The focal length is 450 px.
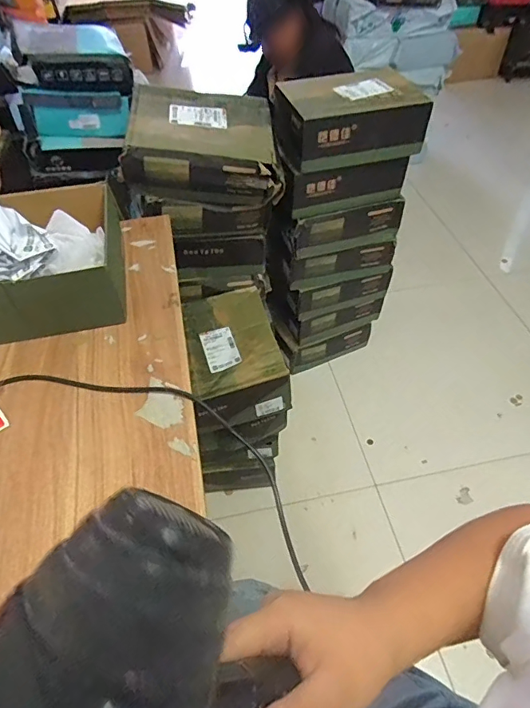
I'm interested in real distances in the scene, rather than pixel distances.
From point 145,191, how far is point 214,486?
2.566 feet

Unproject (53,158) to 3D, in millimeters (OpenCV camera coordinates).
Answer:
(-757, -698, 1623)

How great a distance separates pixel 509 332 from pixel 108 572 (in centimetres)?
189.7

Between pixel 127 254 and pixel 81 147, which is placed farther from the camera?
pixel 81 147

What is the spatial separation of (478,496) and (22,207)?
135.9 centimetres

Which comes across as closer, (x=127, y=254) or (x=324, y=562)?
(x=127, y=254)

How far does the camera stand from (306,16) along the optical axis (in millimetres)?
1656

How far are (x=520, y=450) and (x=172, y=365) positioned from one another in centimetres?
128.5

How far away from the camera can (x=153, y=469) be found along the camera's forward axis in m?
0.627

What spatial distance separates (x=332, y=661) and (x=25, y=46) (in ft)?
5.927

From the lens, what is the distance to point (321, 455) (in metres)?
1.460

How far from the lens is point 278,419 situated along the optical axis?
1.130 m

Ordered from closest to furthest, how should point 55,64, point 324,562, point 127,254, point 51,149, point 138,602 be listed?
1. point 138,602
2. point 127,254
3. point 324,562
4. point 55,64
5. point 51,149

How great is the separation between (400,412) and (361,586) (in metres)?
0.572

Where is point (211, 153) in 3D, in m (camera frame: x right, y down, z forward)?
(-0.118, -0.441, 0.998)

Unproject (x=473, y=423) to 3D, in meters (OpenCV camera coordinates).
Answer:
(0.705, 0.236, 1.533)

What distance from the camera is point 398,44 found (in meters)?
2.110

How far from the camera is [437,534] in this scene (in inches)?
50.11

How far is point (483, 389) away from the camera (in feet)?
5.306

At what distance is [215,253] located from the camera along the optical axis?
1.196 meters

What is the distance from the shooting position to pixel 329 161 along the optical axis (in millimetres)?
1071

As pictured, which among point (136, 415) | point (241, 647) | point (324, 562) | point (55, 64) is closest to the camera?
point (241, 647)

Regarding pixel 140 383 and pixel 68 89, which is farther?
pixel 68 89
